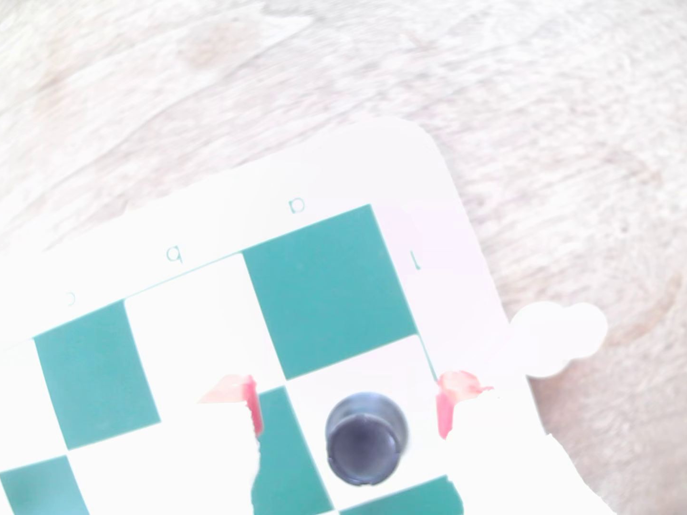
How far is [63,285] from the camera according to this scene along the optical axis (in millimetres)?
161

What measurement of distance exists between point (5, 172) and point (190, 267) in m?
0.085

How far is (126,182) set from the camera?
6.52 inches

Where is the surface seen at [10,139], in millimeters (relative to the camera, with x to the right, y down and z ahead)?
(-121, -43, 173)

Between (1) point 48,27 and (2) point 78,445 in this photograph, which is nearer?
(2) point 78,445

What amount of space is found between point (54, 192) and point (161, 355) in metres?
0.066

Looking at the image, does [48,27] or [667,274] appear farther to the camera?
[48,27]

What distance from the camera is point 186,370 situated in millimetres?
154

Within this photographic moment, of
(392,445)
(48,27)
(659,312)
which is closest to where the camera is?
(392,445)

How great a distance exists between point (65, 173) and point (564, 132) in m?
0.155

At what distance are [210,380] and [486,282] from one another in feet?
0.258

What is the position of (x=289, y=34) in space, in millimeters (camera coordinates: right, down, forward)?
(-18, -70, 171)

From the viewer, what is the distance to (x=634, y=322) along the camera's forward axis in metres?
0.149

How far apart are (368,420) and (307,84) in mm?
98

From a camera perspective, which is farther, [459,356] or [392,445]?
[459,356]

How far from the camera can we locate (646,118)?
15.9 cm

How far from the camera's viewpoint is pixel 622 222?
15.4 centimetres

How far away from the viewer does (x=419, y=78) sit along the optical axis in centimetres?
16.5

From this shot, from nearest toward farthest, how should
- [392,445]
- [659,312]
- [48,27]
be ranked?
[392,445] → [659,312] → [48,27]

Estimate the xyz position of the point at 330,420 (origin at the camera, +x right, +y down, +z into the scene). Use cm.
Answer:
(-0.3, 3.7, 13.1)

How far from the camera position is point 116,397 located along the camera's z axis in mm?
154

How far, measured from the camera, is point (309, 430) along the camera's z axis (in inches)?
5.89

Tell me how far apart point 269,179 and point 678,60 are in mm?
142
